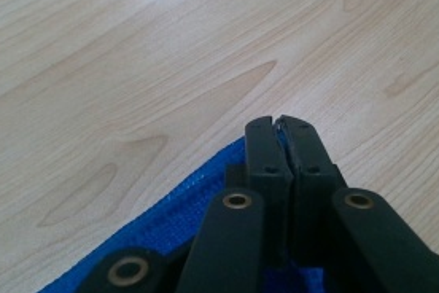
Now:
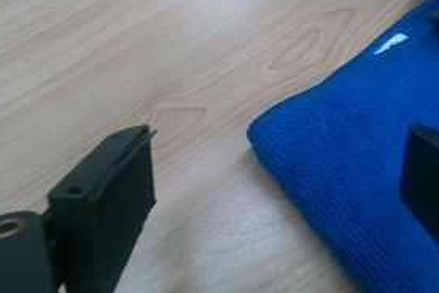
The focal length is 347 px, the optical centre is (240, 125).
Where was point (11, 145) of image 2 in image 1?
out of view
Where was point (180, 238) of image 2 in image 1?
out of view
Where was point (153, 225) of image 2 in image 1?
out of view
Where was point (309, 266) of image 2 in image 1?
out of view
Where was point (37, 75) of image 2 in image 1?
out of view
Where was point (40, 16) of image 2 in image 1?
out of view
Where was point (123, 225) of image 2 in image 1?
on the gripper
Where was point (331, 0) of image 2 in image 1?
[144, 123]
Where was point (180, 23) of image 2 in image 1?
out of view
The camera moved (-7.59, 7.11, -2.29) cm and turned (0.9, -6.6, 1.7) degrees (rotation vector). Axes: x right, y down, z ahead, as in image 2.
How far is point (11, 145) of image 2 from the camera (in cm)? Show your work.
Match in image 1: out of view, so can't triangulate
Estimated depth ≈ 14.5 cm
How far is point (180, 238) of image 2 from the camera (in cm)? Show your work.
Match in image 1: out of view, so can't triangulate
Estimated depth ≈ 12.8 cm
